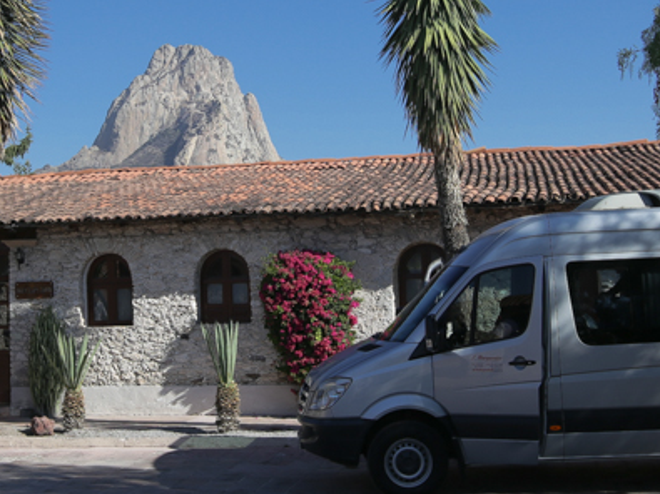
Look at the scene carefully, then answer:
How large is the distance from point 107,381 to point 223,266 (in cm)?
255

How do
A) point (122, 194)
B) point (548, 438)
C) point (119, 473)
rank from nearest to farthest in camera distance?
point (548, 438) < point (119, 473) < point (122, 194)

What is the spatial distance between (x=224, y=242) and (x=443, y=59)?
4.68m

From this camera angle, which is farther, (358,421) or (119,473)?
(119,473)

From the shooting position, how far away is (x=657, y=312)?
9.38 meters

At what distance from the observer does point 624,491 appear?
960 cm

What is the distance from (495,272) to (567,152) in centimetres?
957

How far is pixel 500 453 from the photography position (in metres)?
9.31

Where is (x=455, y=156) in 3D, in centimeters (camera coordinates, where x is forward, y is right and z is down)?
(1358, 160, -119)

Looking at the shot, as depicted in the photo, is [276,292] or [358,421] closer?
[358,421]

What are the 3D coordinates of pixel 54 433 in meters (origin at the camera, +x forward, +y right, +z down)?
(14.25, -3.76, 2.52)

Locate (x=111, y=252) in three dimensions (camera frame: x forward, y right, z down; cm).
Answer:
(1631, -345, 8)

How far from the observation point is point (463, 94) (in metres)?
13.4

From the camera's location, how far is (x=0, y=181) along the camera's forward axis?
63.9 feet

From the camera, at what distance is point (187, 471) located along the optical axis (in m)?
11.3

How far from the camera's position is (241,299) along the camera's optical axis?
53.1 ft

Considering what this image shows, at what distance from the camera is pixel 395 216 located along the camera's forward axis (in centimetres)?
1560

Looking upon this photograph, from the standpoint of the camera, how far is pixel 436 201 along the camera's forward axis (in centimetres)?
1506

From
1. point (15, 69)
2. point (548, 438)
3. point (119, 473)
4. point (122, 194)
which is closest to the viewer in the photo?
point (548, 438)

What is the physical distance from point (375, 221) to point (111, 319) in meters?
4.47

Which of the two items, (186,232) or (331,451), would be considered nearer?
(331,451)

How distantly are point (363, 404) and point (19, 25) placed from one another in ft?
26.9

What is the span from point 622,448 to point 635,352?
0.82 metres
